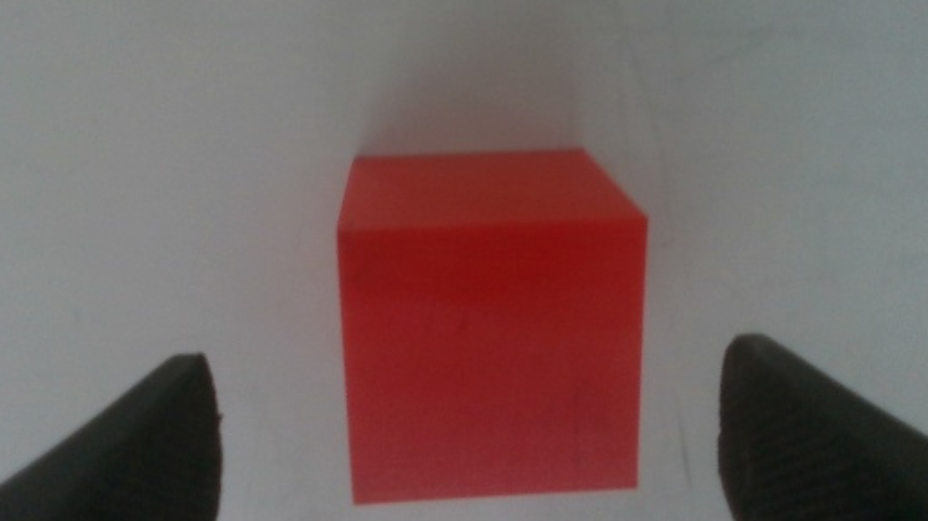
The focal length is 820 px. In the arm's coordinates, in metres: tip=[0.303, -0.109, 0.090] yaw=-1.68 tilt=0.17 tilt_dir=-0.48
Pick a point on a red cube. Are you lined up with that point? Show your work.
Red cube: at (487, 328)
Spot straight below the gripper: (478, 367)
Error right in the image ≈ 0.002 m
Error up in the image ≈ 0.006 m
Image right, in the arm's axes = (cos(yaw), sin(yaw)) = (cos(-1.68), sin(-1.68)) = (-0.109, -0.994)
Image up, in the arm's axes = (-sin(yaw), cos(yaw)) = (0.994, -0.109)
Move = error right × image right + error up × image up = 0.002 × (-0.109, -0.994) + 0.006 × (0.994, -0.109) = (0.006, -0.003) m
Target = tip + move = (0.303, -0.109) + (0.006, -0.003) = (0.309, -0.112) m
Distance to move = √(0.006² + (-0.003)²) = 0.007 m
Lined up (within 0.02 m)? 0.007 < 0.02, so yes
